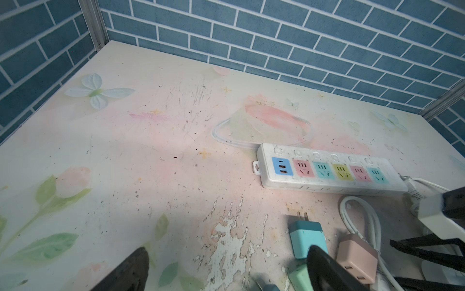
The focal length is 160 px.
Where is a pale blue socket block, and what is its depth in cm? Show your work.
Pixel: (307, 235)
Edge pixels: (291, 241), (323, 234)
Apparent span = sqrt((323 - 291)^2 + (241 - 234)^2) = 33 px
Physical span: about 4.7 cm
Depth = focal length * physical span / apparent span = 160 * 4.7 / 33 = 22.8 cm
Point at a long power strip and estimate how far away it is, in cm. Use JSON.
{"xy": [288, 167], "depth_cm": 28.6}
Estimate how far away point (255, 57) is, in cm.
52.1
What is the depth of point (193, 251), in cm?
21.0
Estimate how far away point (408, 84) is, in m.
0.580
